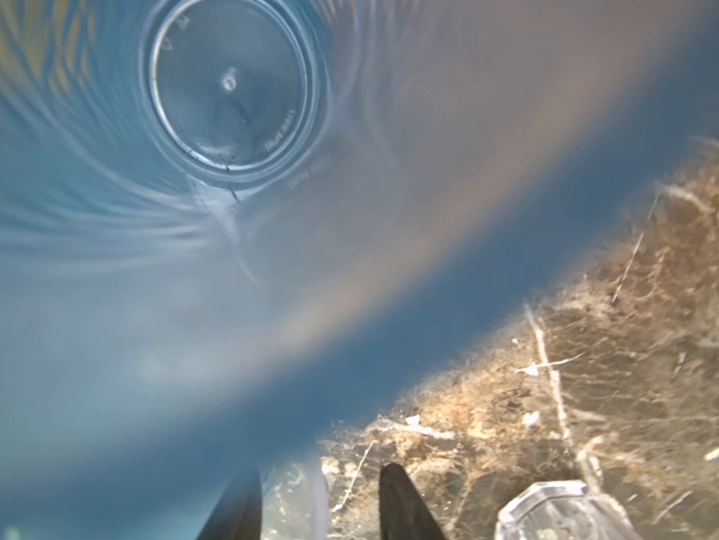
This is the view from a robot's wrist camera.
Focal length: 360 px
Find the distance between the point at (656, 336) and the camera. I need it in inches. Approximately 7.6 in
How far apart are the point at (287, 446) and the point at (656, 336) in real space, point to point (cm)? Approximately 18.9 cm
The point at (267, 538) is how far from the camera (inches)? Approximately 7.4 in
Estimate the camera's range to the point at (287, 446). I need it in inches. Approximately 6.8 in
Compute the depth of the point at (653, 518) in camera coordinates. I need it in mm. Approximately 225 mm
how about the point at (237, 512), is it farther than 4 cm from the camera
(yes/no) Yes
